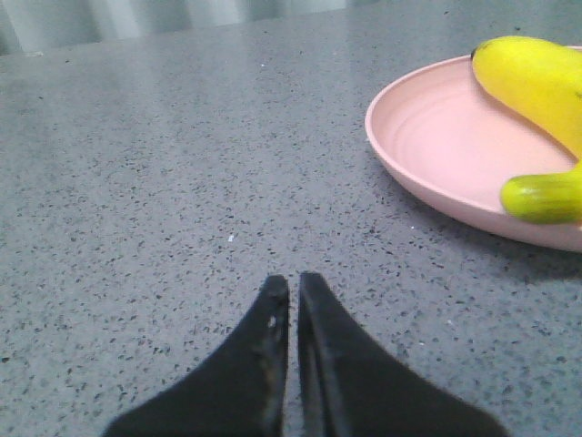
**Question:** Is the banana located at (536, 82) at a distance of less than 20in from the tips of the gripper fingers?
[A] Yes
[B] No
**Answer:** A

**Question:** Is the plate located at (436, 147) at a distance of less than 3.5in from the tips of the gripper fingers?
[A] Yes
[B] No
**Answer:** B

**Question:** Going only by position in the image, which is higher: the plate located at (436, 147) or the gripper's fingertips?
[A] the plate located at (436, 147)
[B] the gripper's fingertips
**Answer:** A

